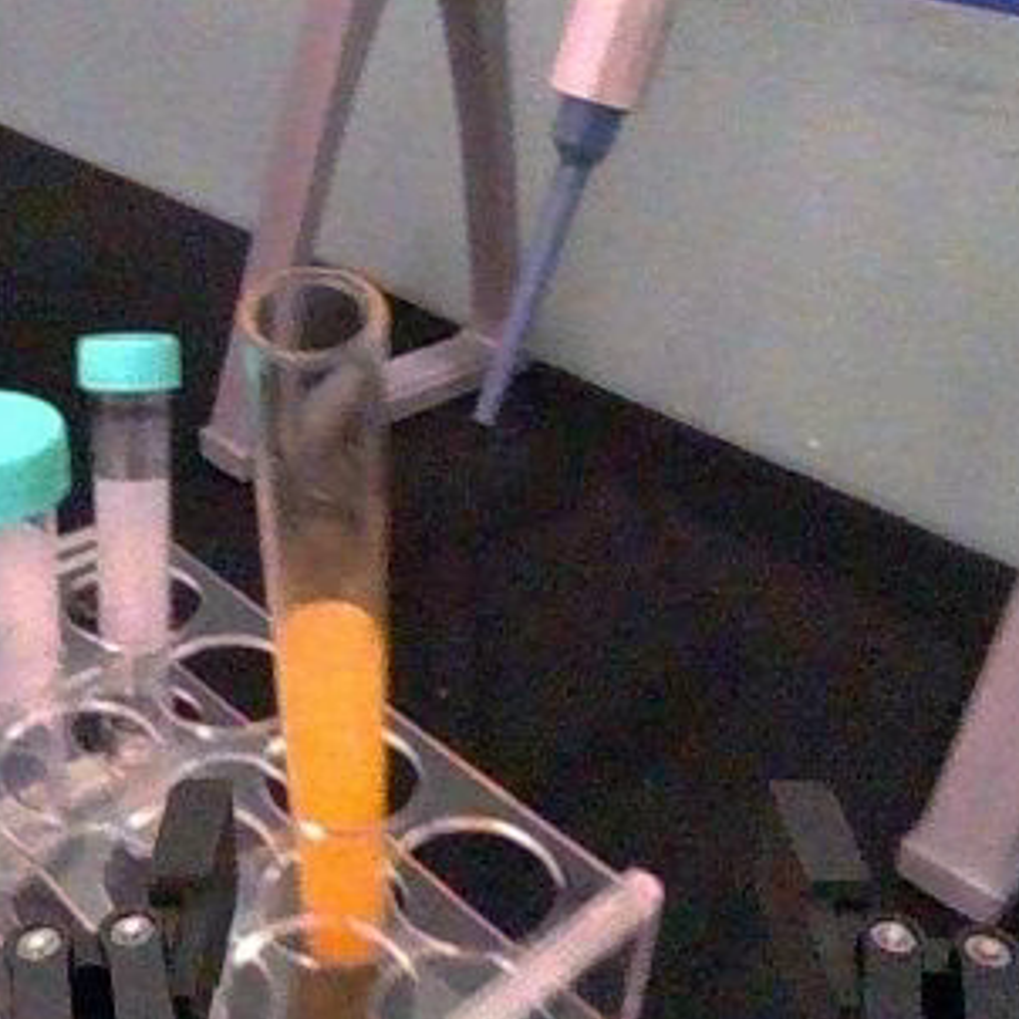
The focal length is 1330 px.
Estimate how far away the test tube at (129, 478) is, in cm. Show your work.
Physical size: about 7.0 cm
Edge pixels: (129, 335), (129, 652)
Apparent size = 652 - 335 = 317 px
Distance = focal length * physical size / apparent size = 1330 * 7.0 / 317 = 29.4 cm
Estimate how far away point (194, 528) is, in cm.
45.0
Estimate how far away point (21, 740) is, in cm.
26.8
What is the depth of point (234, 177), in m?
0.717
